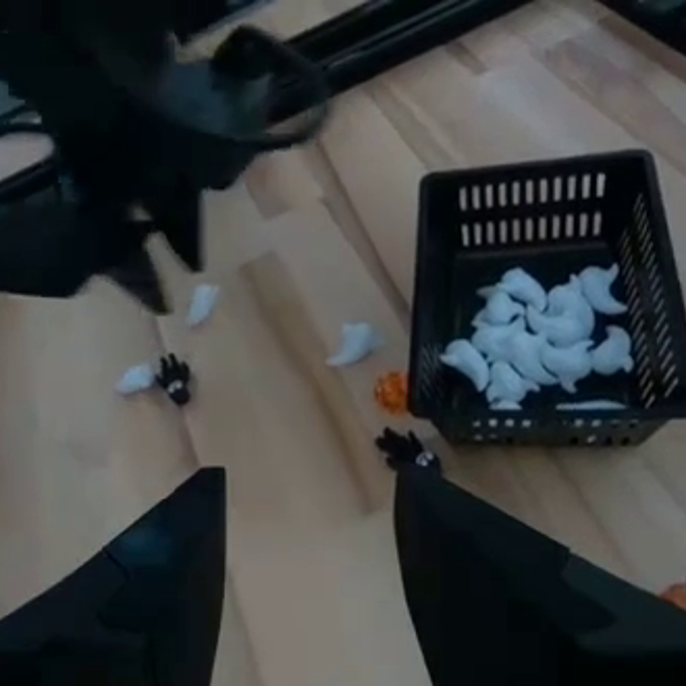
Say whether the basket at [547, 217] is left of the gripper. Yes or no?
No.

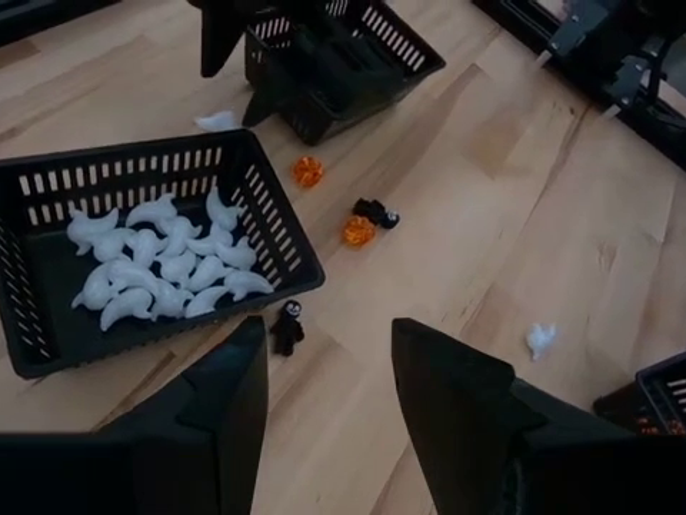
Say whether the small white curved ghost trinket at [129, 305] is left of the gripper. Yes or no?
Yes.

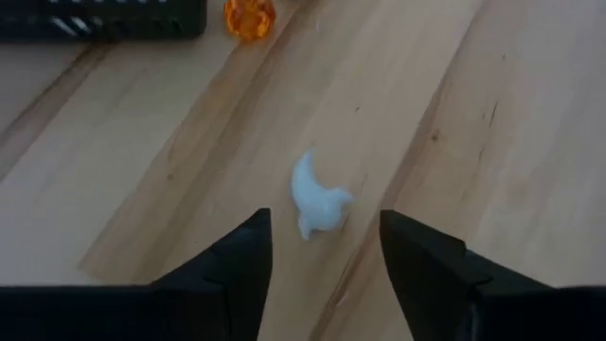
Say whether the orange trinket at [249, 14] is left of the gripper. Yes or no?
Yes.

